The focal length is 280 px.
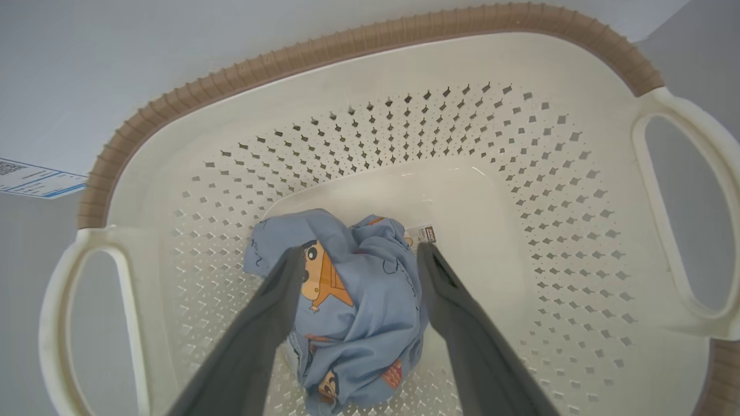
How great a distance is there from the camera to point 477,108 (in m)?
0.192

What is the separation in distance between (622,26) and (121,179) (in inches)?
13.87

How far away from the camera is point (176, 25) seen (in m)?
0.117

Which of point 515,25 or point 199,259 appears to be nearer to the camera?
point 515,25

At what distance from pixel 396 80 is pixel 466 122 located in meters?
0.075

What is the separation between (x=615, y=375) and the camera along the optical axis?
0.152 metres

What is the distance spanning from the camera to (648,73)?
0.116 metres

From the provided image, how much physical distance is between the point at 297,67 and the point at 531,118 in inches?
5.69

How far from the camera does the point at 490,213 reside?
10.00 inches

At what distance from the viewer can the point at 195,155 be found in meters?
0.166

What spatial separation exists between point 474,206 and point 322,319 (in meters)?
0.160

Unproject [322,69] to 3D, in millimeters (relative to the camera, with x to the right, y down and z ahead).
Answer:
(-23, -67, 142)

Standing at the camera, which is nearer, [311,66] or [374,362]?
[311,66]

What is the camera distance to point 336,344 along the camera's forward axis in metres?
0.199

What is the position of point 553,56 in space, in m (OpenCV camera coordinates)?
(0.091, -0.072, 0.136)

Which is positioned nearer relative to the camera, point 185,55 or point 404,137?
point 185,55

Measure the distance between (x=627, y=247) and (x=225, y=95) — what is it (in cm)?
22.9

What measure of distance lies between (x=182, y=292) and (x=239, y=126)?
11.0 cm

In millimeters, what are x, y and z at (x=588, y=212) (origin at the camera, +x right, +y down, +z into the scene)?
(135, 6, 171)

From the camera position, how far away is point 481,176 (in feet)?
0.843

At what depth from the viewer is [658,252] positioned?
13.2cm
